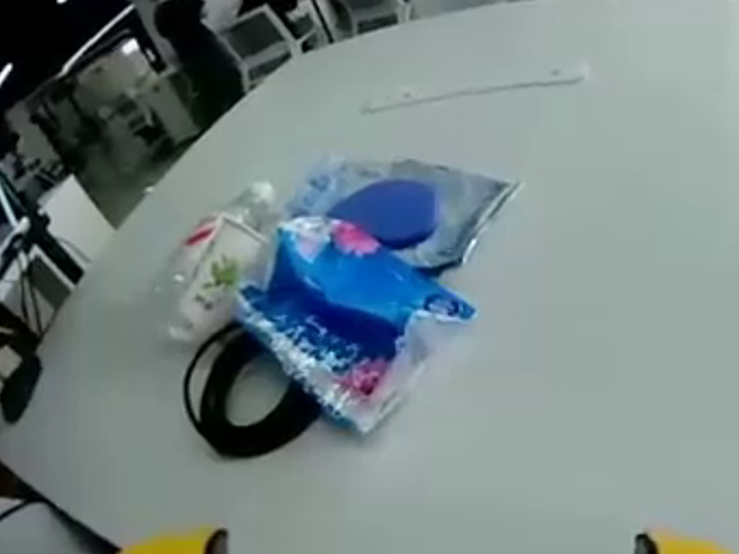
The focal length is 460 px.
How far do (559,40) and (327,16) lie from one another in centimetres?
334.0

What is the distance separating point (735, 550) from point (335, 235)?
1.011 feet

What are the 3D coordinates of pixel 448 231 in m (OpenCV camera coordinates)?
(0.057, -0.034, 0.328)

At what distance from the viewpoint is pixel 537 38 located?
641 mm

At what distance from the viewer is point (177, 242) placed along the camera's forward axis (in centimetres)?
55.4

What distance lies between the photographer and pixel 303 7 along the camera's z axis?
9.089 feet

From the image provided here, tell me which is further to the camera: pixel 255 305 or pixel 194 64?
pixel 194 64

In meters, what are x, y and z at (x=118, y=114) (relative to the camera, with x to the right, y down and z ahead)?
(-2.738, -1.832, 4.204)

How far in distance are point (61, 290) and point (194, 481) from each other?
1928 millimetres

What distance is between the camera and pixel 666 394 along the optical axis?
0.191 meters

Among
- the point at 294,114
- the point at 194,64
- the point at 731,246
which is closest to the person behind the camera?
the point at 731,246

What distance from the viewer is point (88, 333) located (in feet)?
1.645

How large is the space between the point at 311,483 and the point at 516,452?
11.5 centimetres

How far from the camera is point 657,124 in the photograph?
36.0cm

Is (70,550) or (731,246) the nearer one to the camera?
(731,246)

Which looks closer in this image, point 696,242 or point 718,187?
point 696,242

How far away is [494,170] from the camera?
38.9 cm

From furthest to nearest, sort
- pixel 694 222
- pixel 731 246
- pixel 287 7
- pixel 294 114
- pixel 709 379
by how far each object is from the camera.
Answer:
1. pixel 287 7
2. pixel 294 114
3. pixel 694 222
4. pixel 731 246
5. pixel 709 379

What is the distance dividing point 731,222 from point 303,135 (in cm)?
54.8

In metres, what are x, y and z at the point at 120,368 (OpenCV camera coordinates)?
(-0.255, 0.083, 0.408)

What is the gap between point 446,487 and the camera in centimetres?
20.6

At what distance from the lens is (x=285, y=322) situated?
28.9 centimetres

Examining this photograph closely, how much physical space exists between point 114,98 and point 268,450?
5294 millimetres
